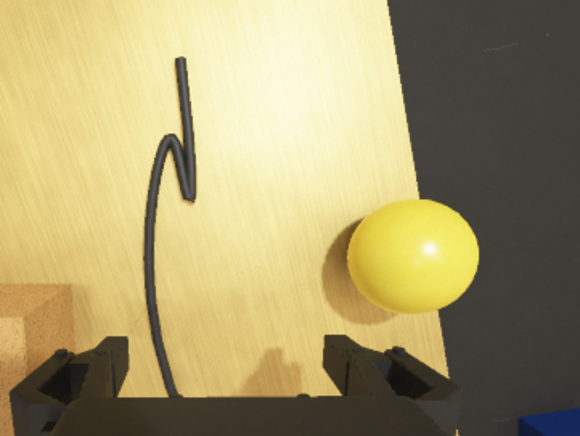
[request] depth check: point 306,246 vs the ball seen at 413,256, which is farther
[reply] Point 306,246 is farther.
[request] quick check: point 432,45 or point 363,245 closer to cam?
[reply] It looks like point 363,245 is nearer.
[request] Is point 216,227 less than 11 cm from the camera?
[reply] no
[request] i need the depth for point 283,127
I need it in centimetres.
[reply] Estimated at 22.0 cm.
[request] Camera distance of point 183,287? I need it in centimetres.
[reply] 21.0 cm from the camera.
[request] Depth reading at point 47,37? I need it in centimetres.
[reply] Point 47,37 sits about 18.8 cm away.
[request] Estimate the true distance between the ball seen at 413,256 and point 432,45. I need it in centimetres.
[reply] That's roughly 11.8 cm.
